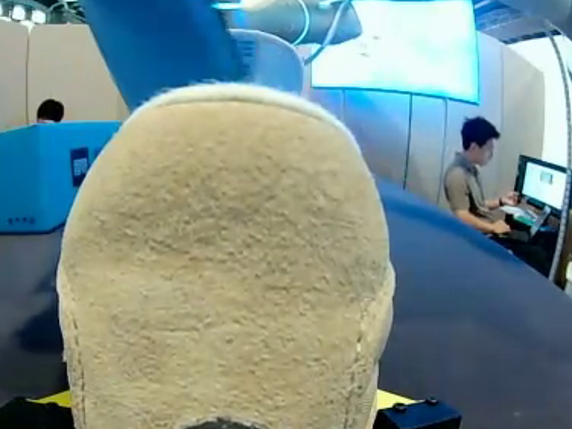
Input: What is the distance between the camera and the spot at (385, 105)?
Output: About 2.077 meters
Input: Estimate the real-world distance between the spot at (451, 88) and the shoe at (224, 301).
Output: About 1.899 meters
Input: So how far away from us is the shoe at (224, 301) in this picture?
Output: About 0.052 meters
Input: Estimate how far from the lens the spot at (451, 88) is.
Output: About 1.529 meters
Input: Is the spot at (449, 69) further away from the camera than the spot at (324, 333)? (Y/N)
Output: Y
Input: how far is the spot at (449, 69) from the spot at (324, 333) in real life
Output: About 1.914 meters
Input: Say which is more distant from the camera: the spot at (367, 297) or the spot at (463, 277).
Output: The spot at (463, 277)
